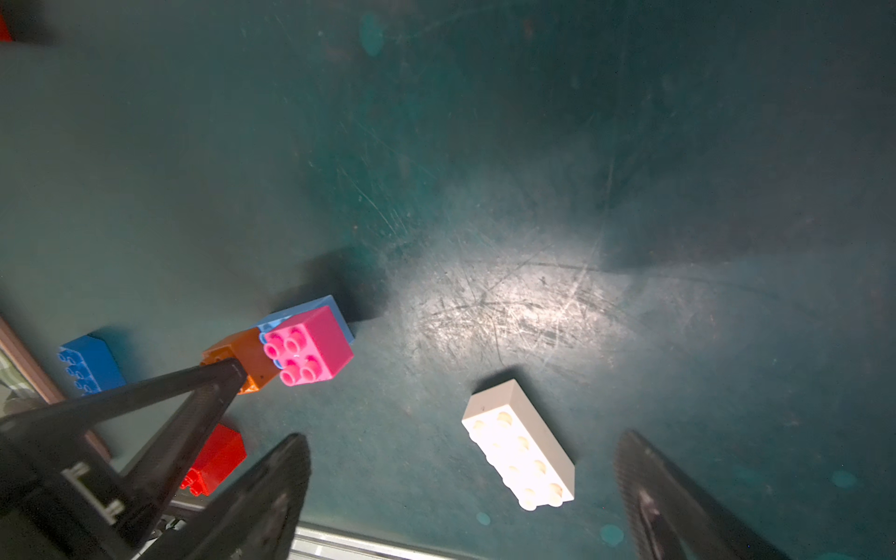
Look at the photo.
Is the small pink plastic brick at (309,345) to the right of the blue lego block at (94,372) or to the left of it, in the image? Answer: right
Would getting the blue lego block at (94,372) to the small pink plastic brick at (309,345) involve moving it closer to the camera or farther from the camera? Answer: closer
